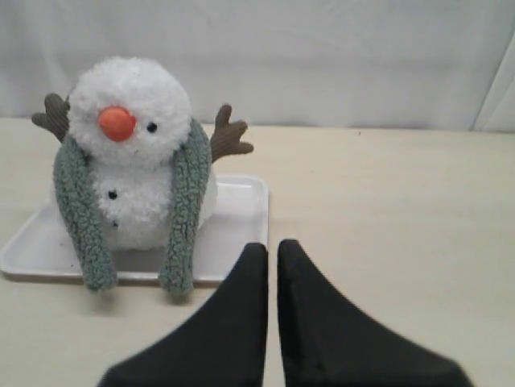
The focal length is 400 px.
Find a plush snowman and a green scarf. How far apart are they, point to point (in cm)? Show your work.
Plush snowman: pixel (138, 189), depth ~ 35.1 cm
Green scarf: pixel (187, 202), depth ~ 34.6 cm
Offset across the image ~ 4.5 cm
Depth offset = 35.1 - 34.6 = 0.5 cm
Straight-line distance = sqrt(offset across the image**2 + depth offset**2) = sqrt(4.5**2 + 0.5**2) = 4.5 cm
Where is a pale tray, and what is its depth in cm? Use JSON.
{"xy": [240, 211], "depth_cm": 48.0}
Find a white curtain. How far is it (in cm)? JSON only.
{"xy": [322, 56], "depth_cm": 64.8}
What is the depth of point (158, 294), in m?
0.366
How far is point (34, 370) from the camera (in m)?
0.300
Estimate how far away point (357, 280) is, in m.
0.388
